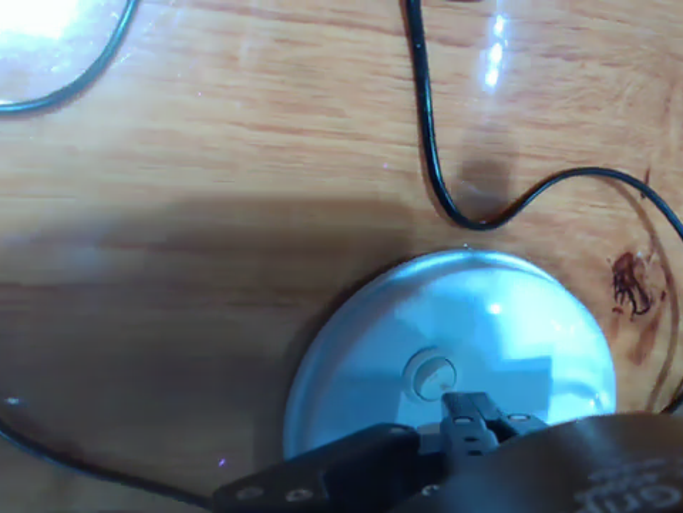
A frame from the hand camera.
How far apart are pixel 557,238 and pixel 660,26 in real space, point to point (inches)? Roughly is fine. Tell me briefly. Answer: Between pixel 557,238 and pixel 660,26, the distance is 4 in.
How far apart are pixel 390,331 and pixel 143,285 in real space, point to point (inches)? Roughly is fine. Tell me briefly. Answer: Between pixel 390,331 and pixel 143,285, the distance is 4 in.
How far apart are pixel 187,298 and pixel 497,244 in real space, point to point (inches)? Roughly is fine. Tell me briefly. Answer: Between pixel 187,298 and pixel 497,244, the distance is 5 in.
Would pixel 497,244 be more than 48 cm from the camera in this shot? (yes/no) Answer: No
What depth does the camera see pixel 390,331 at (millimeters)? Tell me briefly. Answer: The camera sees pixel 390,331 at a depth of 214 mm.
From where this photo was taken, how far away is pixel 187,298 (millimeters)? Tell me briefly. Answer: From the lens, pixel 187,298 is about 240 mm away.
